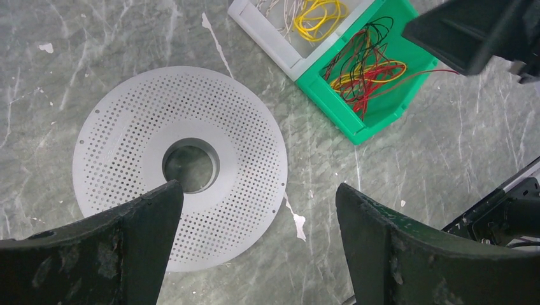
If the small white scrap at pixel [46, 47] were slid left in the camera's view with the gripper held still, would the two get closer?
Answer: No
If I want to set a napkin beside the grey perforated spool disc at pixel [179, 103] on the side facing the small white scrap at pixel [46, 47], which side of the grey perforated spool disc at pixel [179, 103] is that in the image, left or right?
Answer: Left
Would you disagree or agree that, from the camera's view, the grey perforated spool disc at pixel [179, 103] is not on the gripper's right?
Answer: Agree
